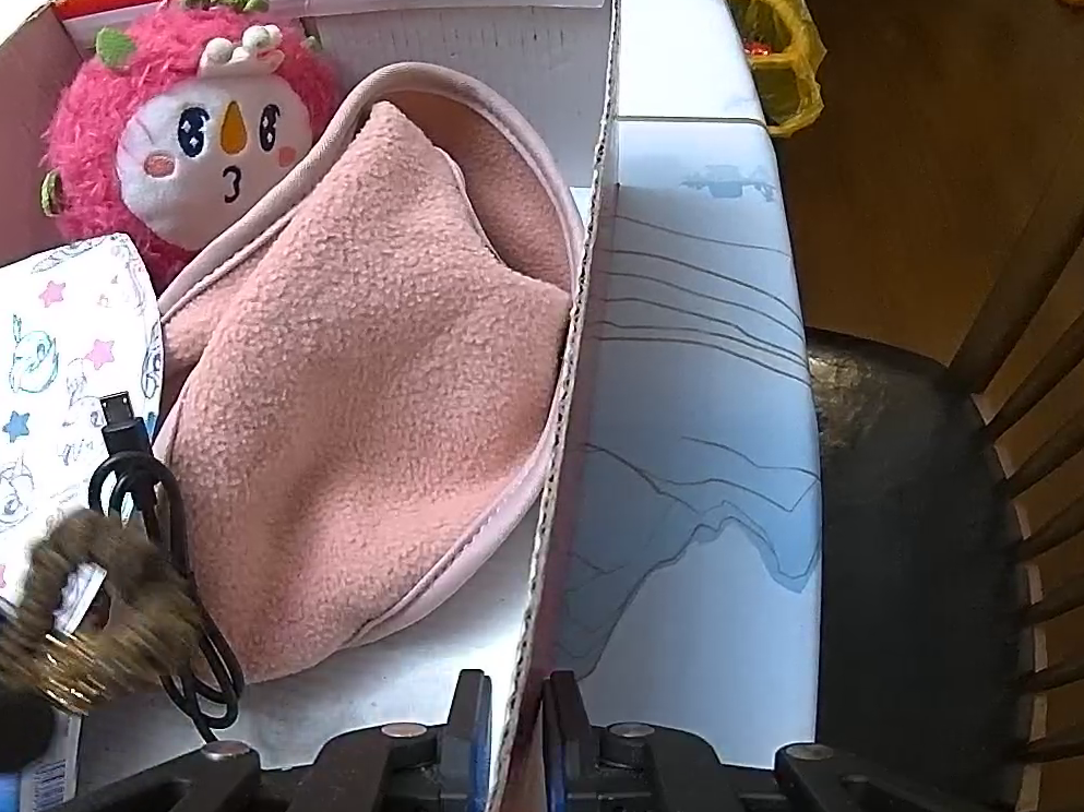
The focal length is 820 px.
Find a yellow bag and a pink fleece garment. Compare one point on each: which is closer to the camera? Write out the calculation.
Yellow bag: pixel (767, 6), depth ≈ 105.0 cm
Pink fleece garment: pixel (367, 360), depth ≈ 18.2 cm
Compare the depths: 18.2 < 105.0
Closer: pink fleece garment
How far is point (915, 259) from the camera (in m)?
1.148
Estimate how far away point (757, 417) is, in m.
0.242
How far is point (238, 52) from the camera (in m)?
0.191
